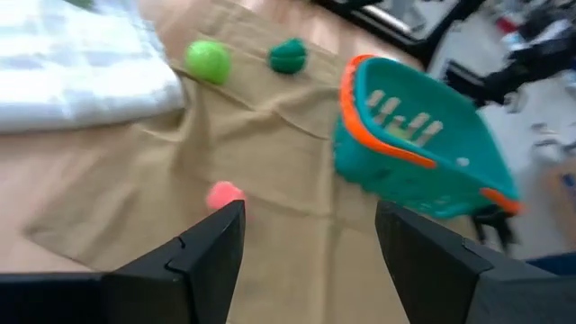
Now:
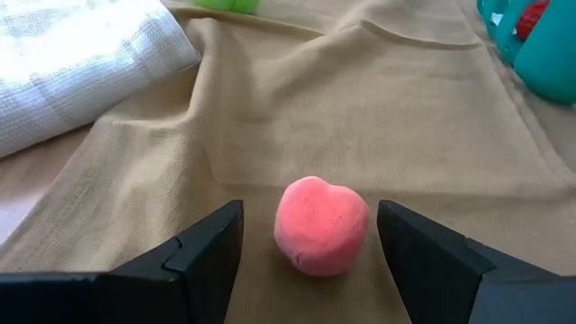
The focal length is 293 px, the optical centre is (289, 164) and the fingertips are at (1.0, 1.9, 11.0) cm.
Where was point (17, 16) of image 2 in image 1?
[93, 51]
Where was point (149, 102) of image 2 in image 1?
[158, 122]
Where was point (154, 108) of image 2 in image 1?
[159, 126]
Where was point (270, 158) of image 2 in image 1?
[209, 168]
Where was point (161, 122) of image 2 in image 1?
[164, 136]
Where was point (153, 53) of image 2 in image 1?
[166, 100]
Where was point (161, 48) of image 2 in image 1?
[170, 99]
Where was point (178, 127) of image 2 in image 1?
[174, 142]
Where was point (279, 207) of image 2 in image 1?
[209, 191]
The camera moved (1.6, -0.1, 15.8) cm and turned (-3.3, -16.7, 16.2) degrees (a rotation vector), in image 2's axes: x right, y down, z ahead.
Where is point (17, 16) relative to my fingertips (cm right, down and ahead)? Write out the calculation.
Same point in image 1: (93, 51)
Lens distortion: small
Without the rotation = (93, 51) rotated by (3.3, 16.7, -16.2) degrees = (174, 90)
Disparity in x = 174 - 17 = 157 px
Pixels from centre = 174 - 289 = -115 px
Depth = (focal length × move right - pixels from centre × move ahead) / disparity = (293 × 1.6 - (-115) × 15.8) / 157 = (468.8 - (-1817)) / 157 = 2285.8 / 157 = 14.6 cm
Right of the camera ≈ -13.7 cm
Down from the camera ≈ -7.5 cm
Offset = (right, down, depth) - fingertips = (-13.7, -7.5, 14.6) - (1.0, 1.9, 11.0) = (-14.7, -9.4, 3.6) cm
Between the fingers? no
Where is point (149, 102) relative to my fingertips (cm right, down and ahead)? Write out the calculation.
Same point in image 1: (158, 122)
Lens distortion: small
Without the rotation = (158, 122) rotated by (3.3, 16.7, -16.2) degrees = (241, 133)
Disparity in x = 241 - 149 = 92 px
Pixels from centre = 241 - 289 = -48 px
Depth = (focal length × move right - pixels from centre × move ahead) / disparity = (293 × 1.6 - (-48) × 15.8) / 92 = (468.8 - (-758.4)) / 92 = 1227.2 / 92 = 13.3 cm
Right of the camera = (x - centre x) × depth / focal length = (149 - 289) × 13.3 / 293 = -6.4 cm
Down from the camera = (y - centre y) × depth / focal length = (102 - 164) × 13.3 / 293 = -2.8 cm
Offset = (right, down, depth) - fingertips = (-6.4, -2.8, 13.3) - (1.0, 1.9, 11.0) = (-7.4, -4.7, 2.3) cm
Between the fingers? no
